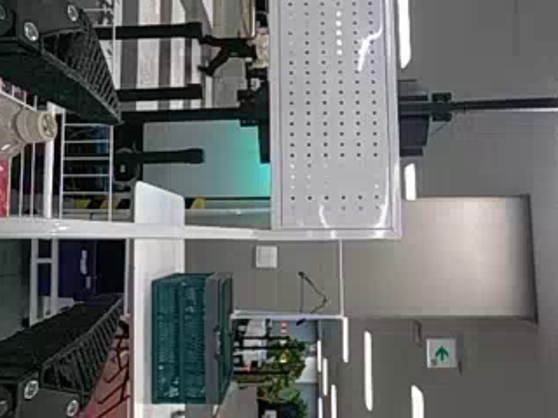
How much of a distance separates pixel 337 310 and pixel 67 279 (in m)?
1.403

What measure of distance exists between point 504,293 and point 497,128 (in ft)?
3.555

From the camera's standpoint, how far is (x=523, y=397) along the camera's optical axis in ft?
7.336

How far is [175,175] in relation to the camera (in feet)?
7.621

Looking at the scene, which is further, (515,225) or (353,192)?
(515,225)

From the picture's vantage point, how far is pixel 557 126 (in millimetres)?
2027

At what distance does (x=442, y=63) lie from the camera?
10.843 ft

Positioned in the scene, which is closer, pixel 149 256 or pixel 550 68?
pixel 149 256

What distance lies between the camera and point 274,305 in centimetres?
219.0

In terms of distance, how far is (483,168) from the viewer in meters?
2.663

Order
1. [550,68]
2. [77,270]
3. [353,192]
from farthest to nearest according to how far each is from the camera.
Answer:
1. [550,68]
2. [77,270]
3. [353,192]

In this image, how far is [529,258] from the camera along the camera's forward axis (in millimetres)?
2194

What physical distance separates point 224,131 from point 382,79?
6.185 ft

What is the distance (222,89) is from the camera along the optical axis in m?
7.325

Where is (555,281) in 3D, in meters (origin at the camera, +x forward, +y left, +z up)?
(2.012, -1.444, -0.379)

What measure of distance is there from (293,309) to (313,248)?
1.203ft

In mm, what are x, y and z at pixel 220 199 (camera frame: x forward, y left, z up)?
(2287, 356, 58)

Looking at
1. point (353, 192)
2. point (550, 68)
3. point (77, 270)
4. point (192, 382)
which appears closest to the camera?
point (353, 192)

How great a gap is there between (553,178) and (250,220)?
165.5 cm

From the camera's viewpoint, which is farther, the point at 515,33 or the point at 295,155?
the point at 515,33

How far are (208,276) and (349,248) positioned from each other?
1.022 metres

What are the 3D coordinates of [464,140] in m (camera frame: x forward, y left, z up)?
(2.902, -1.405, 0.524)

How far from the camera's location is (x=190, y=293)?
1.327 metres
